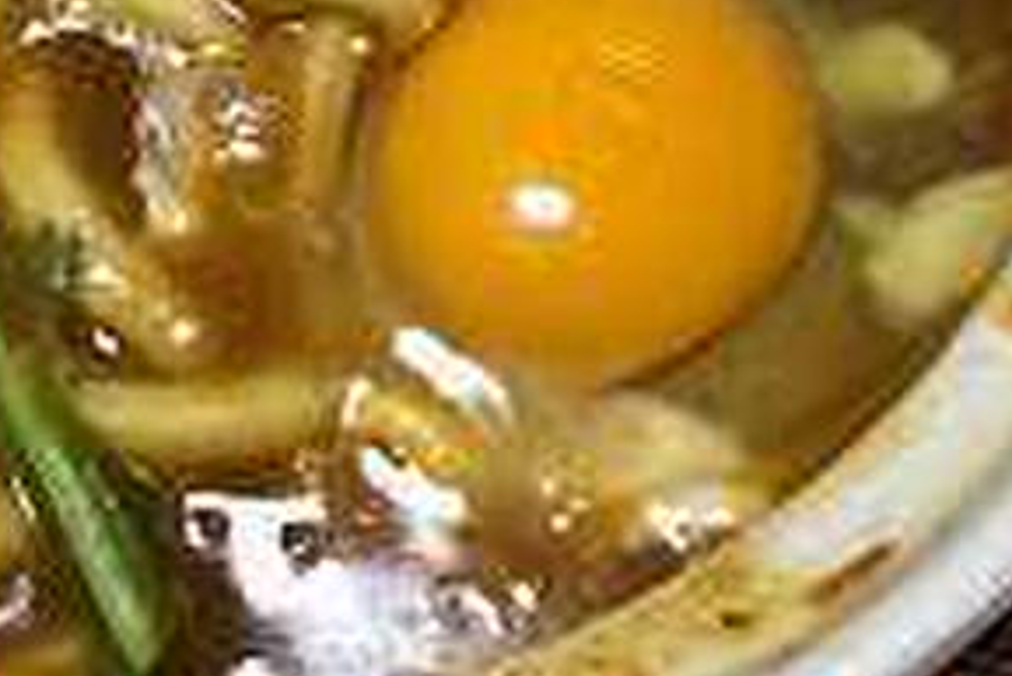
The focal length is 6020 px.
The raw egg yolk near (597, 166) appears at a camera distance of 54.4 cm.
